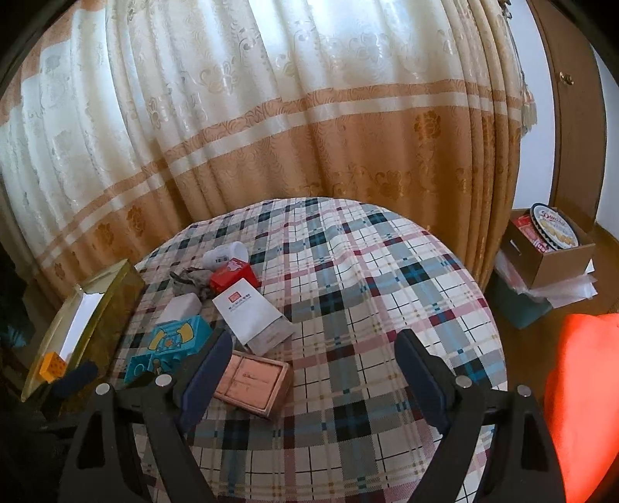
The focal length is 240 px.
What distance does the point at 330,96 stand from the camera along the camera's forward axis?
370mm

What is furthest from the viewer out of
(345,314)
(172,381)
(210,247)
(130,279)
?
(210,247)

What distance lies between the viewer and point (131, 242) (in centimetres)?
48.6

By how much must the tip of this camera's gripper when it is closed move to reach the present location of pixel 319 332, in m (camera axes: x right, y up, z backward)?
(0.005, -0.017, -0.059)

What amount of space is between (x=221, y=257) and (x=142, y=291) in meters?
0.178

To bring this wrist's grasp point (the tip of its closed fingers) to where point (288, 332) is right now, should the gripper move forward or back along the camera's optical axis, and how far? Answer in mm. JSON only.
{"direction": "forward", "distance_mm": 61}

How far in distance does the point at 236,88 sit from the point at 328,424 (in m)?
0.517

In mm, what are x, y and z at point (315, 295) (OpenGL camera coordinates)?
(3, -27, -223)

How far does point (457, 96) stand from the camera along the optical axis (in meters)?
0.345

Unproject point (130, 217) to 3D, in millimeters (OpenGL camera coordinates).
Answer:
(-459, 124, -463)

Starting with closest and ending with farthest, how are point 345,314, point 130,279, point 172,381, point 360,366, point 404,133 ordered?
1. point 172,381
2. point 360,366
3. point 345,314
4. point 130,279
5. point 404,133

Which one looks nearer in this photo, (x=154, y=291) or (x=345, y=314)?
(x=345, y=314)

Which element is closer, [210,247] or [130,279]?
[130,279]

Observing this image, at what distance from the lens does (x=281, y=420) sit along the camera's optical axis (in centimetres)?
13.5

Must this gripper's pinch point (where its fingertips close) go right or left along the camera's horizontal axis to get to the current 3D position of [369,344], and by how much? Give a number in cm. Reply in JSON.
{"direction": "right", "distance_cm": 4.1}

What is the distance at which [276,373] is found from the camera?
150 millimetres

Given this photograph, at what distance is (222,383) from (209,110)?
0.463 metres

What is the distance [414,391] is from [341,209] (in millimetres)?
283

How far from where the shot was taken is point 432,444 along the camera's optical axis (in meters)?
0.092

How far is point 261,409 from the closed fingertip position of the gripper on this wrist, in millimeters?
65

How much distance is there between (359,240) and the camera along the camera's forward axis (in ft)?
0.871

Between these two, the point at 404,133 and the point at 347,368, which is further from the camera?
the point at 404,133

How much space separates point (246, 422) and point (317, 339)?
0.282 feet

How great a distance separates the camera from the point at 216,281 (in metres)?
0.231

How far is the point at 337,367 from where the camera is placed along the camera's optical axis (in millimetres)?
158

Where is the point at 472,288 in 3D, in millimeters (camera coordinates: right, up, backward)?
(136, -18, -167)

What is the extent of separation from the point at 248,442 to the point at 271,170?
0.442m
